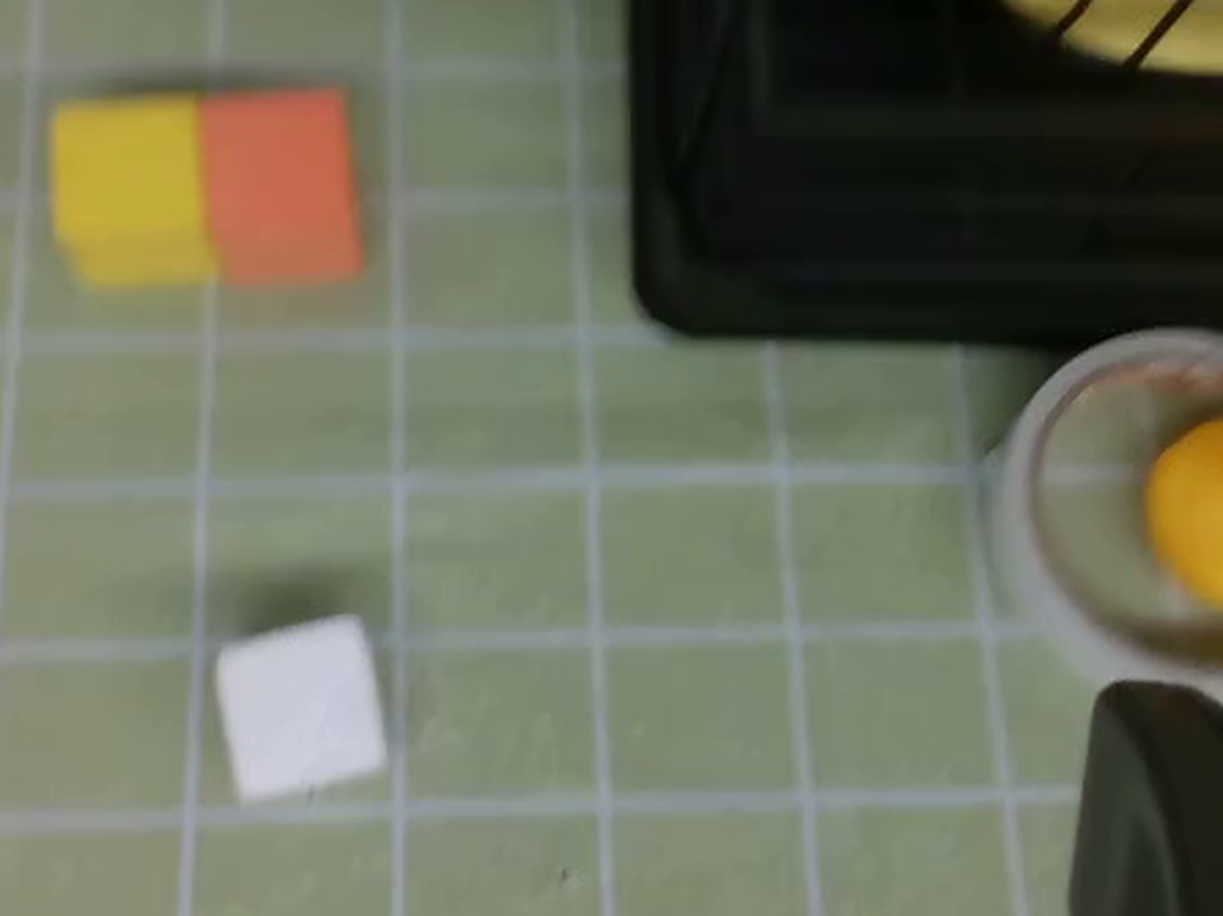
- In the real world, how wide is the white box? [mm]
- About 35 millimetres.
